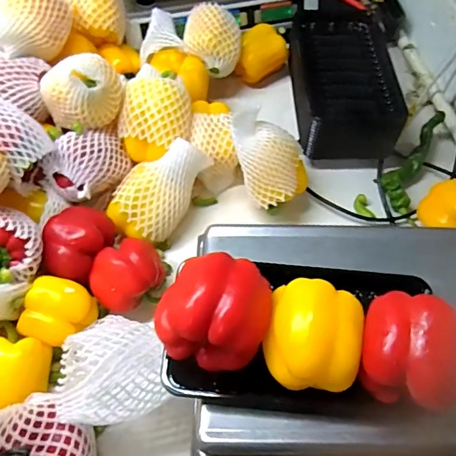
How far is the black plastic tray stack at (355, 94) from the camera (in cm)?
73.4
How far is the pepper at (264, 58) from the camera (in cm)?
76.5
